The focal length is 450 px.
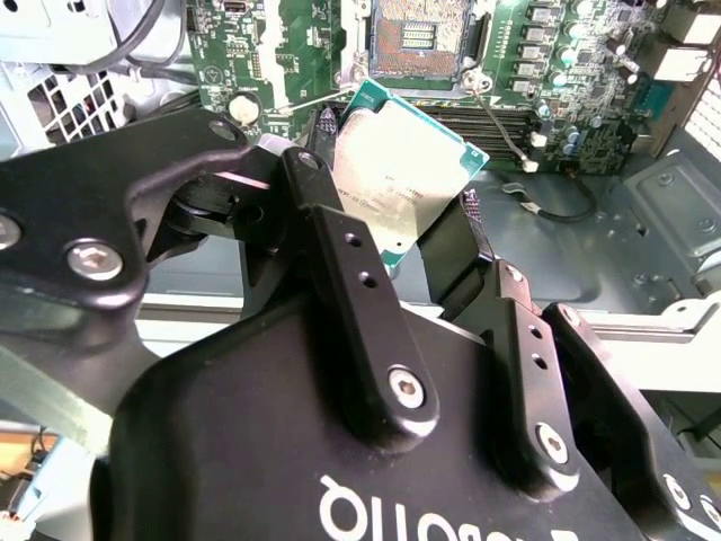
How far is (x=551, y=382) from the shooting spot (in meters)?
0.088

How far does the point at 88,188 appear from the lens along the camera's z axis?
74mm

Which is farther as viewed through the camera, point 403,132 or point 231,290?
point 231,290

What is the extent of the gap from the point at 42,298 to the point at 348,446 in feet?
0.151

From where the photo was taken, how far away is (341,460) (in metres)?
0.063

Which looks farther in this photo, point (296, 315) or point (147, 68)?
point (147, 68)

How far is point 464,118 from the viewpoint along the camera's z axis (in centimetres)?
30.6

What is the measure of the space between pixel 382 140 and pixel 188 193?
6.4cm

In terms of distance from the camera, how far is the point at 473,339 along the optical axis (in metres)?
0.099

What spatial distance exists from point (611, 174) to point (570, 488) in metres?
0.317

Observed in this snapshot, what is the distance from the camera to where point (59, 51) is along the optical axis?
0.206 meters

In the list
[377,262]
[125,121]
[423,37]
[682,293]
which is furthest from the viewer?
[125,121]

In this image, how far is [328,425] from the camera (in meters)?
0.066

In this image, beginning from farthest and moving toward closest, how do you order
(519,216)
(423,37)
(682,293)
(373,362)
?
(519,216) > (423,37) > (682,293) > (373,362)

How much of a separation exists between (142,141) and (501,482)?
9.2cm

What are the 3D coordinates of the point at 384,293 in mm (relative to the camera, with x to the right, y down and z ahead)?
(5, 5, 85)

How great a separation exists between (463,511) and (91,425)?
0.179 ft

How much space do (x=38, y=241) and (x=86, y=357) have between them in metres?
0.018

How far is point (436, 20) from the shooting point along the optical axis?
0.263m

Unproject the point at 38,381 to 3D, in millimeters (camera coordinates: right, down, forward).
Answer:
(-44, 16, 61)

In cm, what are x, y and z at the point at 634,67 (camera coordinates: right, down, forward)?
(17.4, -12.7, 27.8)

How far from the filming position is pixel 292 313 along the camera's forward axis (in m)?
0.080
